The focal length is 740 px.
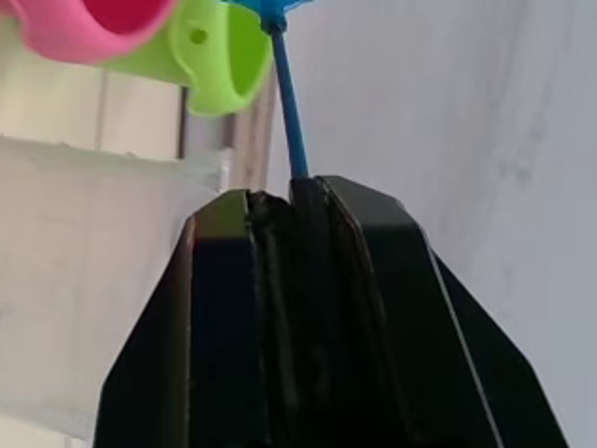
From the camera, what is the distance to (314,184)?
0.088 m

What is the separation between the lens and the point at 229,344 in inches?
2.48

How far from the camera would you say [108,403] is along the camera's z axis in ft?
0.210

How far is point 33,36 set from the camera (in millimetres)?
177

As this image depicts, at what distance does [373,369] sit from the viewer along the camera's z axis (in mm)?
64

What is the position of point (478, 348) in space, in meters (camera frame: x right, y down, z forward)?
(0.015, 0.011, 0.066)

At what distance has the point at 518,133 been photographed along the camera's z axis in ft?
2.227

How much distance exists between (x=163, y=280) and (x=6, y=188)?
0.166 meters

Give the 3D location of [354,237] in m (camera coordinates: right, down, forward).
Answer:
(0.005, 0.001, 0.073)

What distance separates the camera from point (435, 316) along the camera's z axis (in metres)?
0.066

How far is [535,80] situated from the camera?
0.670m

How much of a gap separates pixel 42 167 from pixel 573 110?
21.87 inches

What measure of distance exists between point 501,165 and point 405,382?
652mm

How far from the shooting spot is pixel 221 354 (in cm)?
6.3

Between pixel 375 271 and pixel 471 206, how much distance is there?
0.645 meters

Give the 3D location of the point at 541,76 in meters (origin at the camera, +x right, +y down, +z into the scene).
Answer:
(0.217, -0.132, 0.668)

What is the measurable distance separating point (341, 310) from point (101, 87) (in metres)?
0.339
